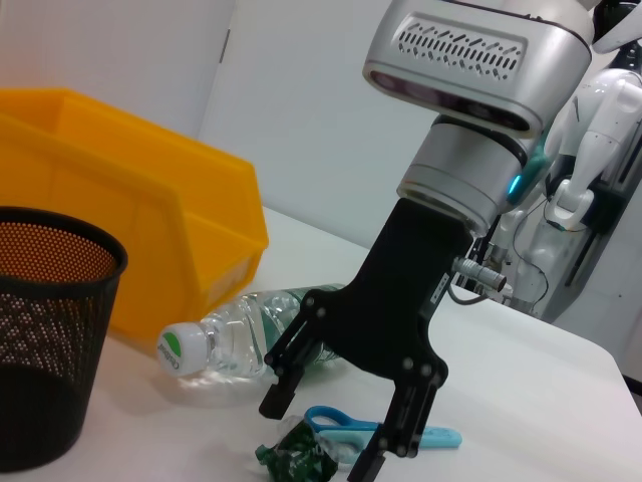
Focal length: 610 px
Prompt: Tell me the distance from the viewpoint to pixel 467,174. Answer in cm.
Response: 30.4 centimeters

Prompt: Is pixel 489,241 nearer the camera than pixel 14,125, or is it the reverse?
Response: pixel 14,125

Prompt: How far does pixel 163,291 lie from the point of view of this shot in cm?
Response: 40.6 centimeters

Prompt: I want the one farther from the camera, pixel 303,464 or pixel 171,29.
Response: pixel 171,29

